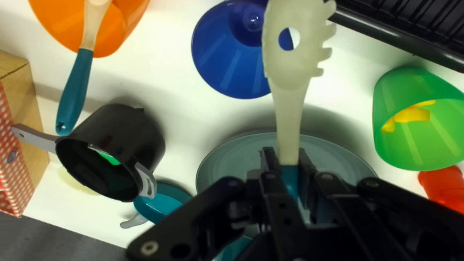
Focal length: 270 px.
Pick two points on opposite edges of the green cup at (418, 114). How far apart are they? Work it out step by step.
Physical size ≈ 9.4 cm
Opposite edges: (418, 66), (418, 171)
Apparent size = 171 - 66 = 105 px
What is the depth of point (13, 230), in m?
1.056
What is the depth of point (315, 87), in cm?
28.9
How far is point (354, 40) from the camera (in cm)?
25.0
